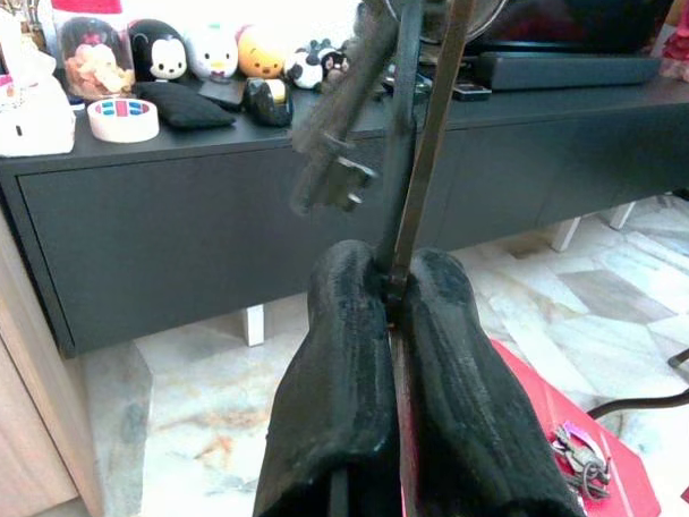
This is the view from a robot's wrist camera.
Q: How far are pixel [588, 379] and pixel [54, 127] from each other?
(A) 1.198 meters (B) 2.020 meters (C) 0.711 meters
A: (A) 1.198 meters
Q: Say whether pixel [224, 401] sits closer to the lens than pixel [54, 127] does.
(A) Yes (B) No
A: (B) No
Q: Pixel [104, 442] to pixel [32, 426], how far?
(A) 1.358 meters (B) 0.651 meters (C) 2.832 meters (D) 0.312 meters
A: (D) 0.312 meters
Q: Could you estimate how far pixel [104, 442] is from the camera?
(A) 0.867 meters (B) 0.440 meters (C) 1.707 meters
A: (A) 0.867 meters
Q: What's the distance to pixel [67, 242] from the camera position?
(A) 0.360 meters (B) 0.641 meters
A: (B) 0.641 meters
